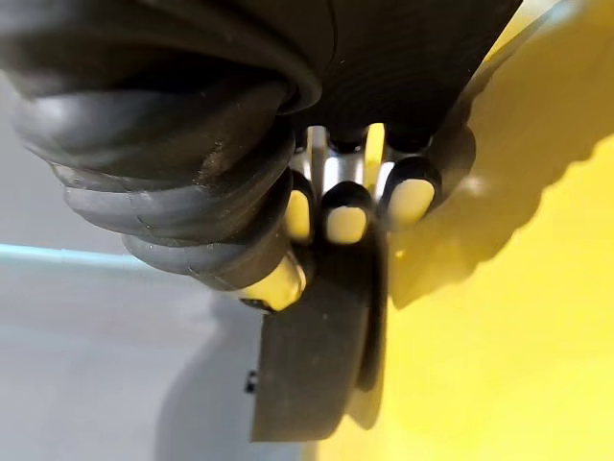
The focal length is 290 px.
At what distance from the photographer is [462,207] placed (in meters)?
0.13

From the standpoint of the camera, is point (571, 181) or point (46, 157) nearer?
point (46, 157)

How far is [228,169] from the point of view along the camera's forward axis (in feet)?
0.20

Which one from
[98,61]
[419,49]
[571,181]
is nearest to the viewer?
[98,61]

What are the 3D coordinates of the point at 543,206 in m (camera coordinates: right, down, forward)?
(0.086, -0.012, 0.101)

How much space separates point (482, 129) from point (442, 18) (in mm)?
79

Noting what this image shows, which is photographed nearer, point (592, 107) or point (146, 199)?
point (146, 199)

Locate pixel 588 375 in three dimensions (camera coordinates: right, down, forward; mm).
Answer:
(87, 40, 85)

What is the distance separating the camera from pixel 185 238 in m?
0.06

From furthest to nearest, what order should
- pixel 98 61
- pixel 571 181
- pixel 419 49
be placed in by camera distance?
pixel 571 181
pixel 419 49
pixel 98 61

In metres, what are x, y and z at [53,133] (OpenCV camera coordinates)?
(-0.040, -0.018, 0.047)

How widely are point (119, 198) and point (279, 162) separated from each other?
0.03 m

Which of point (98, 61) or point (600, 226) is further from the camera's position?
point (600, 226)

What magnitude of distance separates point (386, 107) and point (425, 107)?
0.48 inches

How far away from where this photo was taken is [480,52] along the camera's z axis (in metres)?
0.07

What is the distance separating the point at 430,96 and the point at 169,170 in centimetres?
7.5

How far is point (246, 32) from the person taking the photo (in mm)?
46

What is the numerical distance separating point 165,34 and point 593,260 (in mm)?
124

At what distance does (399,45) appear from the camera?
0.07 metres

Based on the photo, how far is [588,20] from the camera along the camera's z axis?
91 mm

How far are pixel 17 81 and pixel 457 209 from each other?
145 mm

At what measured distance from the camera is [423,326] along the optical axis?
14.2 centimetres

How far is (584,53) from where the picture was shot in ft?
0.30
